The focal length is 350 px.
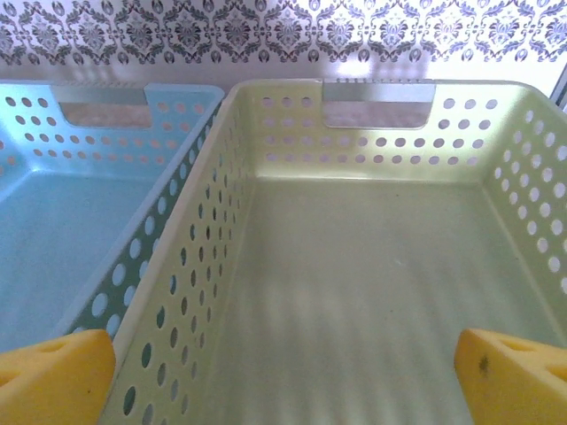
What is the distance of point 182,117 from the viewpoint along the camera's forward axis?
263 millimetres

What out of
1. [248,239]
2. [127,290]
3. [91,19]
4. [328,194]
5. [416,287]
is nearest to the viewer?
[127,290]

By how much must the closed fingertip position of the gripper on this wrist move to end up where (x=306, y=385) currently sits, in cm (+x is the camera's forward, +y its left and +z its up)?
(8.1, -1.1, -5.0)

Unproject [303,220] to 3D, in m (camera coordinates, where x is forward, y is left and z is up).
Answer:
(0.261, -0.015, -0.003)

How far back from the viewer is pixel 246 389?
17.4cm

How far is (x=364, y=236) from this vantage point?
24.7 centimetres

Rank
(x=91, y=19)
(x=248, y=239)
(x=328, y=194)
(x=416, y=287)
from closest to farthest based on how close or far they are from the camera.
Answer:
1. (x=416, y=287)
2. (x=248, y=239)
3. (x=328, y=194)
4. (x=91, y=19)

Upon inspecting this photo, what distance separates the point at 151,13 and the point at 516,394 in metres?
0.470

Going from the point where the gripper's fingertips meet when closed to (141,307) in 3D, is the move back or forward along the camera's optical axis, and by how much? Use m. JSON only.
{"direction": "forward", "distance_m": 0.024}

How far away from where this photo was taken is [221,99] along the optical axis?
0.238m

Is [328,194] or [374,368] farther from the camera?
[328,194]

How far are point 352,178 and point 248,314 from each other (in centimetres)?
14.8

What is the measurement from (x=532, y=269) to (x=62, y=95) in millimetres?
357

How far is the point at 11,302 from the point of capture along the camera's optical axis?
215 mm

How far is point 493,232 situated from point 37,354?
266 mm

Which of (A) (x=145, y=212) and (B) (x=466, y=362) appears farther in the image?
(A) (x=145, y=212)

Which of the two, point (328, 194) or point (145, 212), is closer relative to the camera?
point (145, 212)

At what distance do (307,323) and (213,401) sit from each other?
0.210 feet

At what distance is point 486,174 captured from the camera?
274 mm

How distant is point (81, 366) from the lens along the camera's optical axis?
79mm

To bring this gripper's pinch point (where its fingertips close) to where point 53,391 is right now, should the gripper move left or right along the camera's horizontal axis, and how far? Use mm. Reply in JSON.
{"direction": "left", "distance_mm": 47}

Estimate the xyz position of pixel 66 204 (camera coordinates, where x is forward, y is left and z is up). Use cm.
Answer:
(28.6, 17.9, 1.0)

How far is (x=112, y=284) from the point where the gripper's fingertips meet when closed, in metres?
0.076

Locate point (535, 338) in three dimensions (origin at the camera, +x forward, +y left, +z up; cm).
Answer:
(18.7, -13.7, -6.6)

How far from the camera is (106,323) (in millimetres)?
128

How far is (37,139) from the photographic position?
0.297 m

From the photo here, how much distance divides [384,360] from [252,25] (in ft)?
1.241
